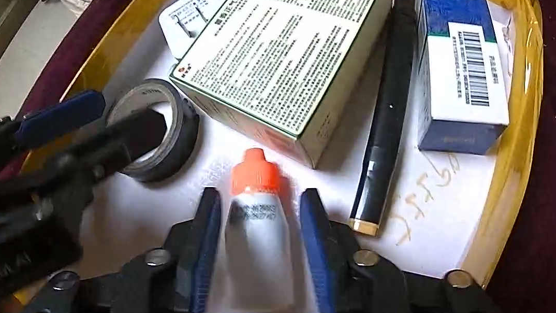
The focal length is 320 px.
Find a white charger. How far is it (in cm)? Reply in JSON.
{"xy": [185, 21], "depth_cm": 18.4}
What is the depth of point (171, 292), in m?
0.069
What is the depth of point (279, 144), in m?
0.134
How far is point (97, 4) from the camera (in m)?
0.278
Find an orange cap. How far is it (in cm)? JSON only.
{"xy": [257, 176], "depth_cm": 13.0}
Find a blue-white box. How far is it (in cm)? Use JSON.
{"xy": [459, 68], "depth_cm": 10.9}
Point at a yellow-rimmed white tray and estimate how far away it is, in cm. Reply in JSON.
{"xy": [522, 47], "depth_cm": 10.0}
